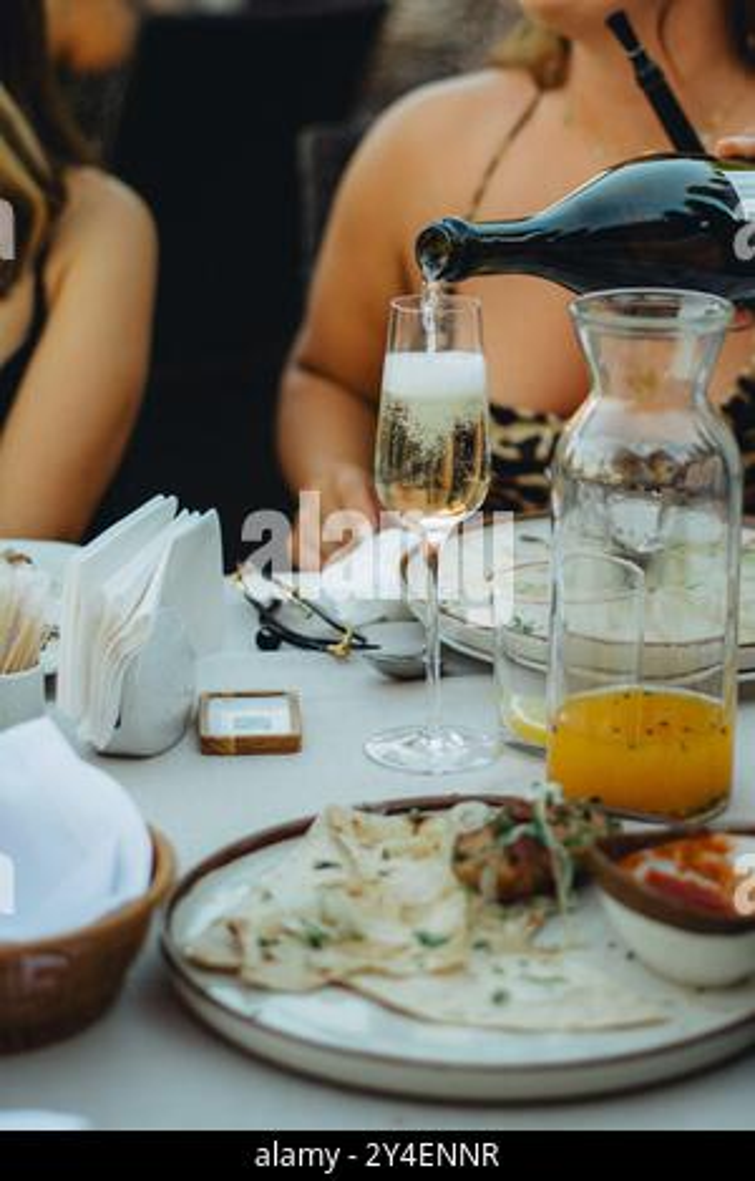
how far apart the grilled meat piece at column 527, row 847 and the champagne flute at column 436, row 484 Around 26 cm, point to point.
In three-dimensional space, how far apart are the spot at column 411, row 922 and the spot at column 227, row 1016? Straight line: 9 cm.
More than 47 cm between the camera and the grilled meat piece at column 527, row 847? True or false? true
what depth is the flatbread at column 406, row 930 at The camera is 103 cm from the flatbread at column 406, row 930.
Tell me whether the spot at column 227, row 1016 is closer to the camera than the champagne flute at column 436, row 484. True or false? true
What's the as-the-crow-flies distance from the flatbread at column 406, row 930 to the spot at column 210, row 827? Roughly 16 cm.
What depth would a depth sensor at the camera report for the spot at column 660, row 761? It's roughly 115 cm from the lens.
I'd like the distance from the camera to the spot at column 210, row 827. Looks like 116 cm.
